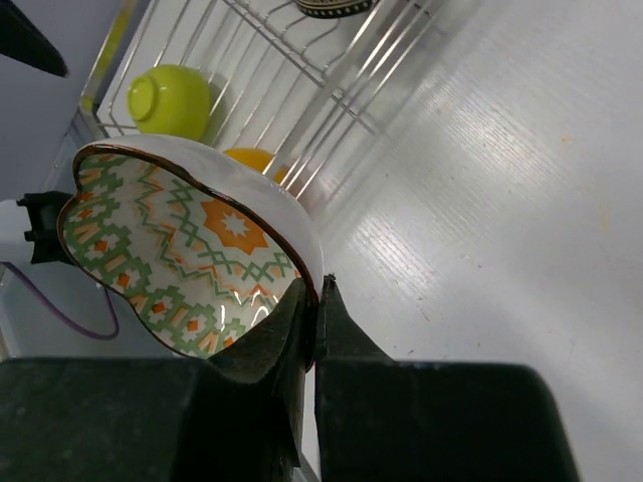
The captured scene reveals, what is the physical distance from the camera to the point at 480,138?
1.120 feet

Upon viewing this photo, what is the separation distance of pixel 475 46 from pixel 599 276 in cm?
21.7

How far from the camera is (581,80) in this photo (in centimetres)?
30.2

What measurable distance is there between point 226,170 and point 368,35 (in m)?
0.22

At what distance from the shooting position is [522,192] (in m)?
0.32

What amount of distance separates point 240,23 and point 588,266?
47.0 cm

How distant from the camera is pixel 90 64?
0.67 m

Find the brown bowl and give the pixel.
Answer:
(337,7)

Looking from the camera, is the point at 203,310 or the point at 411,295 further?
the point at 411,295

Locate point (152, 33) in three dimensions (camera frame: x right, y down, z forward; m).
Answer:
(-0.271, -0.315, 0.599)

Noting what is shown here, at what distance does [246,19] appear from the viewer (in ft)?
1.61

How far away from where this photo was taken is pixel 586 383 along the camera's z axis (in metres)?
0.30

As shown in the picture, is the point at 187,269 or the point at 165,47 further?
the point at 165,47

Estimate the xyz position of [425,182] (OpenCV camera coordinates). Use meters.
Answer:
(0.089, -0.053, 0.367)

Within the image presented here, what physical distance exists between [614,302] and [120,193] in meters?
0.33

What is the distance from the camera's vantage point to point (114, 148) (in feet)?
0.38

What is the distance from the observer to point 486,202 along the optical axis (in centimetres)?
33.8

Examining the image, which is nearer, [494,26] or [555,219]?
[555,219]
